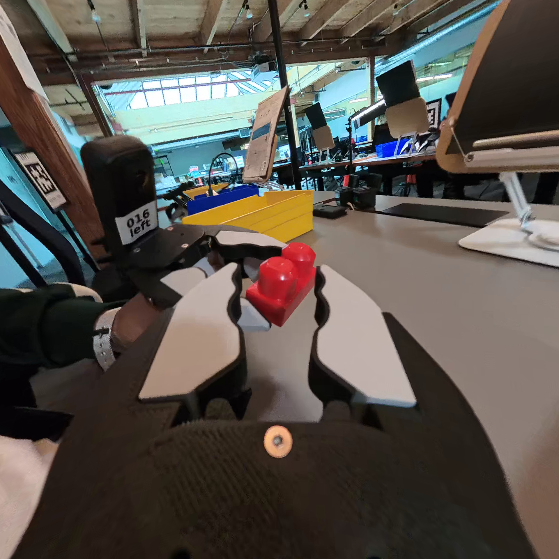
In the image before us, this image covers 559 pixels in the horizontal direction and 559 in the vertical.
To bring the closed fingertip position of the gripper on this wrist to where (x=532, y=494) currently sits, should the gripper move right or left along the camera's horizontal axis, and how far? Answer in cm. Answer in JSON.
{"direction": "right", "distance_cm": 14.5}

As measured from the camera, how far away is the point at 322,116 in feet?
8.092

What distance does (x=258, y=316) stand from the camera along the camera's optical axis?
15.5cm

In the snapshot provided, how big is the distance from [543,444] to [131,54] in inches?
261.79

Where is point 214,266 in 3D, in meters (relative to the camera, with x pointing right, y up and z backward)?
(-0.068, 0.013, -0.242)

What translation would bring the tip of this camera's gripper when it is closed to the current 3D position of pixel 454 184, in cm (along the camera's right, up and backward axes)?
(119.9, 64.6, -146.5)

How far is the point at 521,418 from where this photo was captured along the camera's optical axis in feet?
0.550

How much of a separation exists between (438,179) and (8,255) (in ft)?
18.150

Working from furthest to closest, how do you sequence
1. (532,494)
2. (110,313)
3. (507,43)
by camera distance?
(507,43) > (110,313) > (532,494)

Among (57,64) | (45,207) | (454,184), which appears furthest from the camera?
(45,207)

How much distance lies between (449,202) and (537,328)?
0.502 meters

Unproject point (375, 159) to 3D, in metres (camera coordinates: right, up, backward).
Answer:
(0.879, 1.107, -2.157)

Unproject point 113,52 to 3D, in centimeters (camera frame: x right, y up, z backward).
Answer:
(-287.1, 392.3, -405.4)

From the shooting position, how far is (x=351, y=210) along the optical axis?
738 mm

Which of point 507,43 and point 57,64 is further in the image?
point 57,64

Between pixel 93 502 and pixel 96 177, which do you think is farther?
pixel 96 177

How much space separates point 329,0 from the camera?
4534mm

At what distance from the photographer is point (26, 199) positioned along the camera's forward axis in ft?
14.382

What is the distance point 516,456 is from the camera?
0.150 metres

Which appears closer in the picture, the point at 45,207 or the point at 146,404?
the point at 146,404

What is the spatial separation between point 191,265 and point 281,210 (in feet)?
1.223

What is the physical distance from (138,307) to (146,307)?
0.44 inches

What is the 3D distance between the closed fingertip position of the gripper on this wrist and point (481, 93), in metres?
0.420

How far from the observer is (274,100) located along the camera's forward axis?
1.234 metres

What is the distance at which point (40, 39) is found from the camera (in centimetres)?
365.7

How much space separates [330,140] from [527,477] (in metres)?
2.990

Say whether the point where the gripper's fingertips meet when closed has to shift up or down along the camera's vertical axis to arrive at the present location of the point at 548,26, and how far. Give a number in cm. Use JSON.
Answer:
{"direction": "up", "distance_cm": 28.8}
